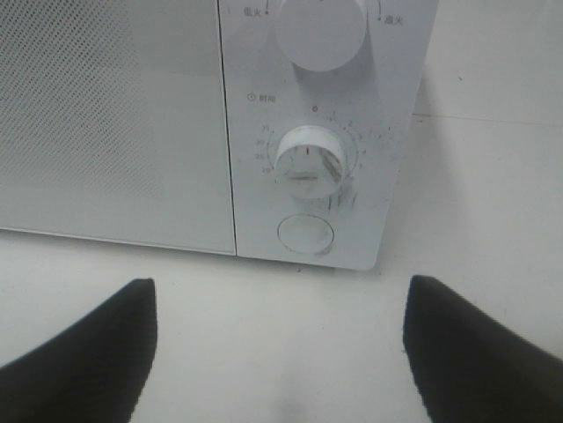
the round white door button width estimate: 3.4 centimeters
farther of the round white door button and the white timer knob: the round white door button
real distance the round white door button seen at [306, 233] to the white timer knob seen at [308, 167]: 6.7 centimeters
